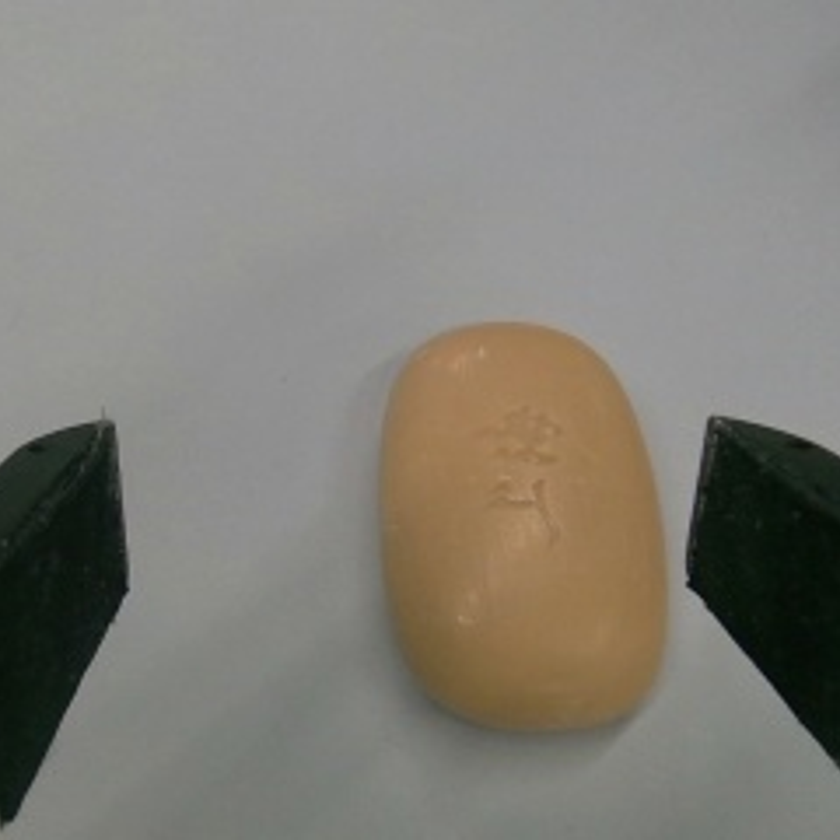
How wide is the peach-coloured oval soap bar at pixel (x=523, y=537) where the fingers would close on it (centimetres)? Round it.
It's about 5 cm across.
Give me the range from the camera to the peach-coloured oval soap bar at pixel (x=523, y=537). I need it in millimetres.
About 148 mm.
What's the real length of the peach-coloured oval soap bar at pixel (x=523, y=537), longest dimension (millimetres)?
86 mm or so.
